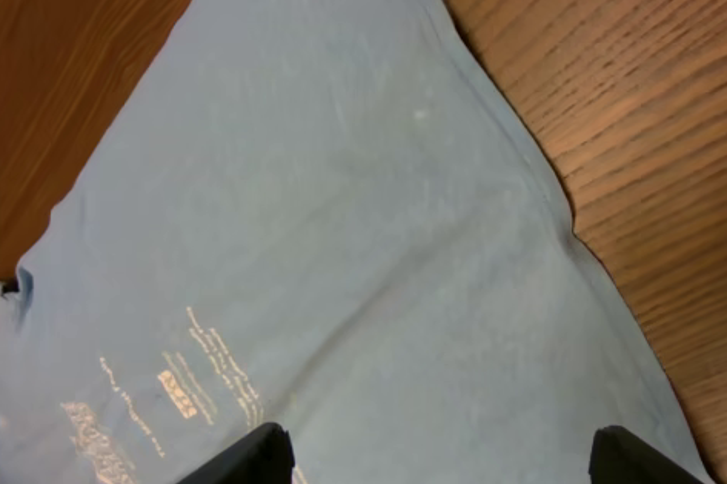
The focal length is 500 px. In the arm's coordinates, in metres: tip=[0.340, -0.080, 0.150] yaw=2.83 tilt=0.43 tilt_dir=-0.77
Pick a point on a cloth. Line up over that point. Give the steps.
Cloth: at (309, 268)
Going straight down, the gripper lands at: (568, 269)
Offset right in the image ≈ -0.152 m
Offset up in the image ≈ -0.015 m
Image right, in the arm's axes = (cos(yaw), sin(yaw)) = (cos(2.83), sin(2.83)) = (-0.952, 0.307)
Image up, in the arm's axes = (-sin(yaw), cos(yaw)) = (-0.307, -0.952)
Move = offset right × image right + offset up × image up = -0.152 × (-0.952, 0.307) + (-0.015) × (-0.307, -0.952) = (0.149, -0.032) m
New position = tip + move = (0.340, -0.080) + (0.149, -0.032) = (0.489, -0.112) m
Distance to move = √(0.149² + (-0.032)²) = 0.152 m
Lined up to begin with (within 0.02 m)? 0.152 ≥ 0.02, so no
